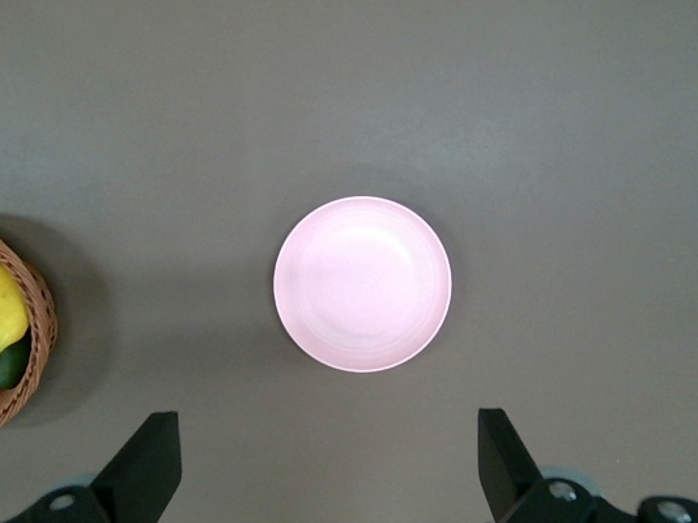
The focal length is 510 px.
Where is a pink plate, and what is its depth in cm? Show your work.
Position in the image: (364, 279)
Edge pixels: (300, 222), (424, 346)
Size in the image = sqrt((424 - 300)^2 + (346 - 222)^2) = 175 px
Real size: about 19.6 cm
Depth = focal length * real size / size in the image = 510 * 19.6 / 175 = 57.1 cm
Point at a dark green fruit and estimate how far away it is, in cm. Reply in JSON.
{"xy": [3, 375], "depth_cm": 51.9}
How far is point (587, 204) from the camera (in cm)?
57.9
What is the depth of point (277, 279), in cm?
56.2
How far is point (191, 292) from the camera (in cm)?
58.3
